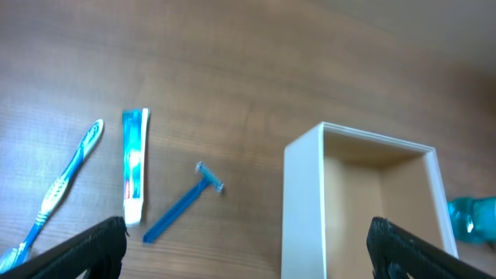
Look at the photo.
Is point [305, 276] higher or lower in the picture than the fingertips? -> Lower.
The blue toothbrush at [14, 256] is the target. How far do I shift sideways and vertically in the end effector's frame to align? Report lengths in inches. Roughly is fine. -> 9 inches to the left, 5 inches down.
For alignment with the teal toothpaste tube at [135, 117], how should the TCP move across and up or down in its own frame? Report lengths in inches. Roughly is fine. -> 6 inches to the left, 2 inches down.
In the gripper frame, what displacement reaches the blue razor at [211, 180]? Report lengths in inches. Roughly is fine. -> 2 inches to the left, 5 inches down, 8 inches forward.
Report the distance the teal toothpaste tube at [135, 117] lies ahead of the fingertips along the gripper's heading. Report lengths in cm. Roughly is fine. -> ~24 centimeters.
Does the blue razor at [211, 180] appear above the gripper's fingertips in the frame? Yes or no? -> Yes.
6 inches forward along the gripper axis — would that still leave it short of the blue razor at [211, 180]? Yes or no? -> Yes.
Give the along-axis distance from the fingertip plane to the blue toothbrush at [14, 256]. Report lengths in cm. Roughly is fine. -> ~10 centimeters.
